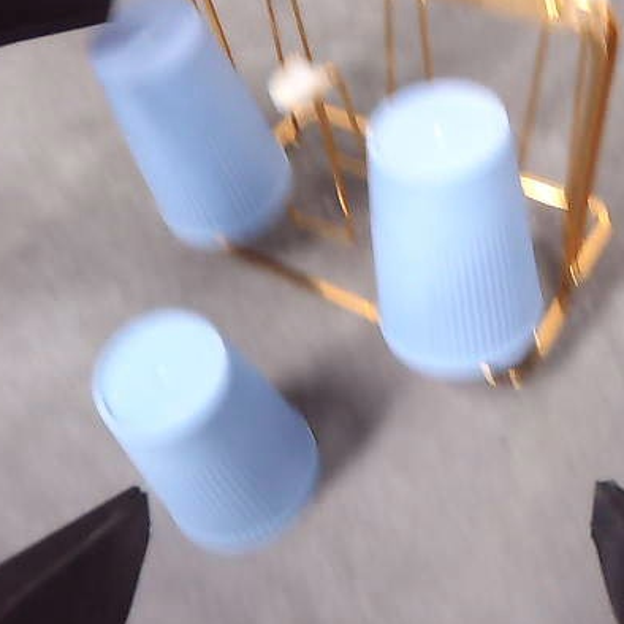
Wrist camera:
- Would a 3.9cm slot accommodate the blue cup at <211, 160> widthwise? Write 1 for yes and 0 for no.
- 0
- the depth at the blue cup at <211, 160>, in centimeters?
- Approx. 35.8cm
